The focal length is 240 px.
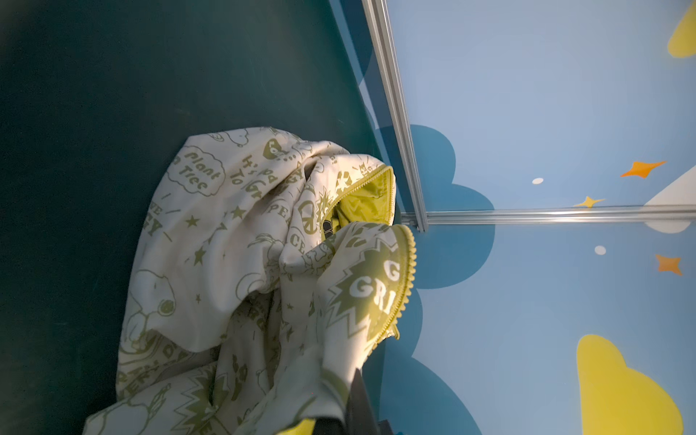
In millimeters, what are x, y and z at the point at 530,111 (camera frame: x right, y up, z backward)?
(381, 242, -492)

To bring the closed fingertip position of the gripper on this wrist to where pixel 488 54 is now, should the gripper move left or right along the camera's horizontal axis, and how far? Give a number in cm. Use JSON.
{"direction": "right", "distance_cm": 25.4}

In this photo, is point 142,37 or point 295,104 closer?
point 142,37

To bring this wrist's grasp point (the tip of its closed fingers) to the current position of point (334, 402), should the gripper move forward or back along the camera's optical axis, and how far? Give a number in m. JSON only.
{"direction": "back", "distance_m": 0.019}

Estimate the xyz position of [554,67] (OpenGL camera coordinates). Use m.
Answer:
(0.363, 0.275, -0.417)

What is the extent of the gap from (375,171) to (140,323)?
0.273 m

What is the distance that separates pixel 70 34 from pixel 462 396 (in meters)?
0.900

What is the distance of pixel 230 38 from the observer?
23.0 centimetres

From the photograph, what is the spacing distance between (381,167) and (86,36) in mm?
276

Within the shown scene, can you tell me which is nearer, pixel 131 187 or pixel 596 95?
pixel 131 187

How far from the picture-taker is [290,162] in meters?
0.223

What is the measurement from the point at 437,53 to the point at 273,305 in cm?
48.4

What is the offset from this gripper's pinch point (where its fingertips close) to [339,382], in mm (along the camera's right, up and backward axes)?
(0, 7, 14)

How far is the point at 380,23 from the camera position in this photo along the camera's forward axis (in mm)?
376

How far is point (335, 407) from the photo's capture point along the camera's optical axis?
0.074 m

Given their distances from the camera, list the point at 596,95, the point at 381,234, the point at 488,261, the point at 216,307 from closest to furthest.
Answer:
the point at 381,234 → the point at 216,307 → the point at 596,95 → the point at 488,261

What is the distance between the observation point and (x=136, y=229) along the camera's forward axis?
0.551 ft

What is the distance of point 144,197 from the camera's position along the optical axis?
0.172 meters

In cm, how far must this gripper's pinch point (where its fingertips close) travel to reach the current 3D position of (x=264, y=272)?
10.1

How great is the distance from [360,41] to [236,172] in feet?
1.257

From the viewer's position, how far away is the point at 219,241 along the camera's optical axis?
165 mm

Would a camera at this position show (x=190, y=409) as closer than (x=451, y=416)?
Yes

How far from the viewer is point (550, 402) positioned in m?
0.611

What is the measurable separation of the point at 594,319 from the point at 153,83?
96.2 cm

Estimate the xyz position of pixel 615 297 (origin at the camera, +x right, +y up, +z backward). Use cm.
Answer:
(71.1, -13.7, -63.1)

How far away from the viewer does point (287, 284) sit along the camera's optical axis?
0.609 ft

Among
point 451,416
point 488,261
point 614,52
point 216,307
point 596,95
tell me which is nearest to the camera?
point 216,307
